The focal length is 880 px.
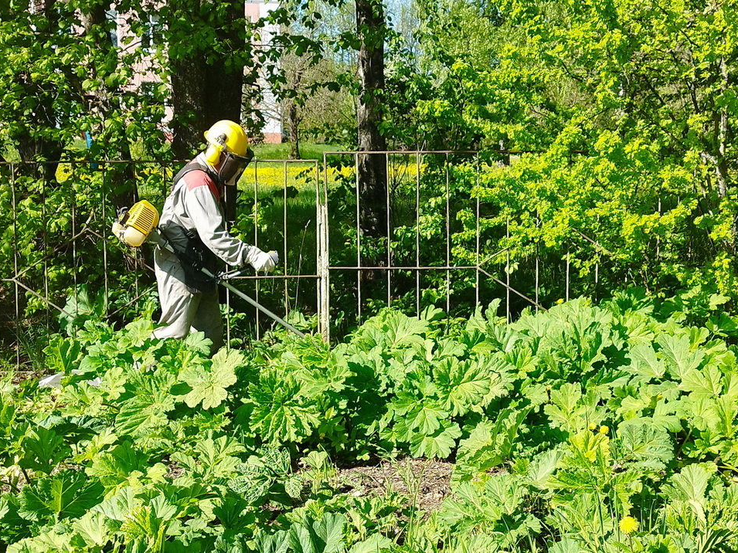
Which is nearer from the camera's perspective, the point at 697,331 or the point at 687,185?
the point at 697,331

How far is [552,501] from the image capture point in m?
3.43

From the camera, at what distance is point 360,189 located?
827 centimetres

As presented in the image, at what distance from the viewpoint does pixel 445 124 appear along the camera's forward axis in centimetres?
742

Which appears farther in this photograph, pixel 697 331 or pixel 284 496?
pixel 697 331

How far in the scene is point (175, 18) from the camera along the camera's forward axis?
21.8 ft

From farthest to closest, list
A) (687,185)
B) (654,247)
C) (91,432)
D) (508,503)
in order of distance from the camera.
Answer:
(654,247), (687,185), (91,432), (508,503)

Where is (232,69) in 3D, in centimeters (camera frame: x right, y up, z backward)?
(-107, 164, -701)

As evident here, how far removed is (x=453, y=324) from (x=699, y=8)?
2868 millimetres

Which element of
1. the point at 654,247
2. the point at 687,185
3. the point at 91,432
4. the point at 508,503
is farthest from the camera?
the point at 654,247

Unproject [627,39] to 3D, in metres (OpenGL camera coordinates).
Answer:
(1.74, 1.59, -5.84)

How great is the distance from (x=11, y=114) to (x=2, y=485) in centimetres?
381

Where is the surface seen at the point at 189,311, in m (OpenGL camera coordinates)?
(-1.20, -0.24, -5.97)

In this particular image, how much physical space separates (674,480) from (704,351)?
3.61ft

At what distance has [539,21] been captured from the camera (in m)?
6.17

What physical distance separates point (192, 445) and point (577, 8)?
391 centimetres

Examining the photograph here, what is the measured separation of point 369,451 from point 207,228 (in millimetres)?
1957

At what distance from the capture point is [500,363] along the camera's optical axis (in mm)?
4210

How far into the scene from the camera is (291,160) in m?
6.57

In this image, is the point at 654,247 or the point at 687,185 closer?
the point at 687,185

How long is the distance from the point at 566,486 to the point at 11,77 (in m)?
5.46

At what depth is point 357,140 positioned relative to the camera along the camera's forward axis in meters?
8.85

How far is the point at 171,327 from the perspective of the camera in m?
5.98
